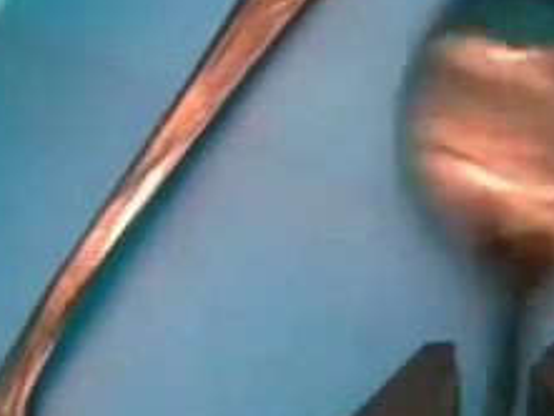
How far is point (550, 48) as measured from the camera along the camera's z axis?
0.394 feet

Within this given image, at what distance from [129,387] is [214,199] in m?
0.03

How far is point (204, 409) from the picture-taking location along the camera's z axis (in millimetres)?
129

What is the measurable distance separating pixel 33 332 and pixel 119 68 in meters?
0.04

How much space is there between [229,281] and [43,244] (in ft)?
0.10

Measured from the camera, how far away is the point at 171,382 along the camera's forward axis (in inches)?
5.13

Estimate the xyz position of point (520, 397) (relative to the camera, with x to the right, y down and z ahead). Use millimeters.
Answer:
(36, 28, 117)

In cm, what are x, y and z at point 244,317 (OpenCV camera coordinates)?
(-0.5, 1.7, 13.0)

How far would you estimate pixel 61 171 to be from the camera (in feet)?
0.46

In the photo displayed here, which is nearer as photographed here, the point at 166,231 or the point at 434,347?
the point at 434,347

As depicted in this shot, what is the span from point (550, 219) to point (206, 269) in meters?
0.05

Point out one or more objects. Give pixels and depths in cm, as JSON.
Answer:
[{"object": "dark metal spoon", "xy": [522, 111], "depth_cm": 11.8}]

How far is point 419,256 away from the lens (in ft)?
0.41

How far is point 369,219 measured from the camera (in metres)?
0.13

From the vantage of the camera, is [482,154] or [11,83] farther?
[11,83]

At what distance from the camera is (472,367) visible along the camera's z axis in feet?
0.39

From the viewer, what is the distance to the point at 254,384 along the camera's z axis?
0.13 metres
